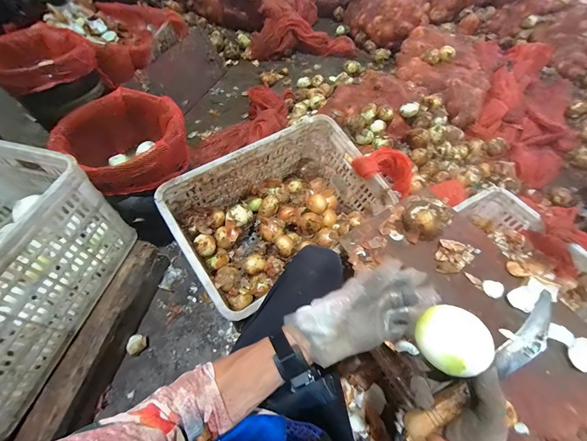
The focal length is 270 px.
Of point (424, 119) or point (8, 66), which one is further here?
point (424, 119)

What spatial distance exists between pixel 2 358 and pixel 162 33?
49.63 inches

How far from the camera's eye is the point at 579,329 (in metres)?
0.531

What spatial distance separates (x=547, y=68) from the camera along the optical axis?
1653 mm

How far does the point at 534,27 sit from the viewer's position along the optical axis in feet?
5.866

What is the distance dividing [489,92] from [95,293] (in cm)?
175.2

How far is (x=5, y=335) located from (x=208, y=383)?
464 mm

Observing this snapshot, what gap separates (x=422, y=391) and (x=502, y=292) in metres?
0.378

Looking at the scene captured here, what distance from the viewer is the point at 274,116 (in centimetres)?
113.1

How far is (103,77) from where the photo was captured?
41.50 inches

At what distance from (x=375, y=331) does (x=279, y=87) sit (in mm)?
1495

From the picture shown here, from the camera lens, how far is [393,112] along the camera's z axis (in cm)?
111.3

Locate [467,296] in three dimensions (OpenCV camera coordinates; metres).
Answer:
(0.357, 0.155, 0.553)

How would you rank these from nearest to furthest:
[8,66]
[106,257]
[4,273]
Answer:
1. [4,273]
2. [106,257]
3. [8,66]

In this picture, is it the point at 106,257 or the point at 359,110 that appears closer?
the point at 106,257

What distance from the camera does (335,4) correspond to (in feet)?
6.517

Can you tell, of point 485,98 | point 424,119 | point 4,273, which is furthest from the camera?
point 485,98

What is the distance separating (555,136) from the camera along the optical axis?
4.046ft

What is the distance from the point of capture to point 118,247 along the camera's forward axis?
74.4 centimetres

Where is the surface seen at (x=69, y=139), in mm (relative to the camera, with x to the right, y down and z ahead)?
(-608, -221, 732)

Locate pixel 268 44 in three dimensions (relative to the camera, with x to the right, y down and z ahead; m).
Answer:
(-0.143, -1.029, 1.578)

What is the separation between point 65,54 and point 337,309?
46.62 inches

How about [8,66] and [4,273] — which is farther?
[8,66]
